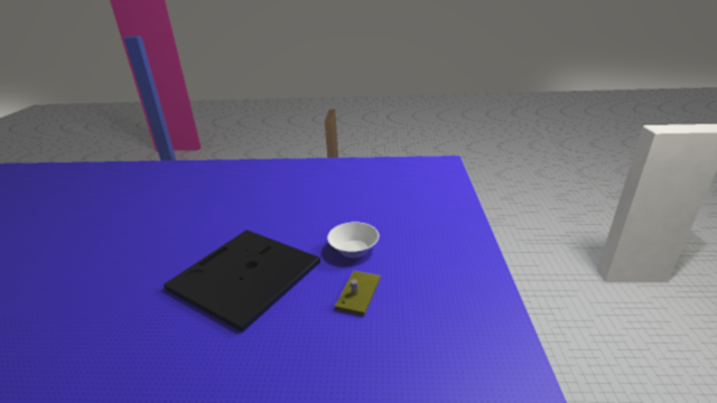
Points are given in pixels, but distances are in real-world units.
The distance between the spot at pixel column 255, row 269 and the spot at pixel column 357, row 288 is 0.202 m.
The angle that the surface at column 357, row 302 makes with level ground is 0 deg.
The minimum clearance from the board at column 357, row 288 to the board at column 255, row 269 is 0.076 m.
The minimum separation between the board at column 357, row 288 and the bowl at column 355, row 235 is 0.036 m.
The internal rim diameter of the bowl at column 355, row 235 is 0.100 m.
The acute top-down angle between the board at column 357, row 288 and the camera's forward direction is 20 deg.
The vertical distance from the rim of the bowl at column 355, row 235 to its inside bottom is 0.031 m.
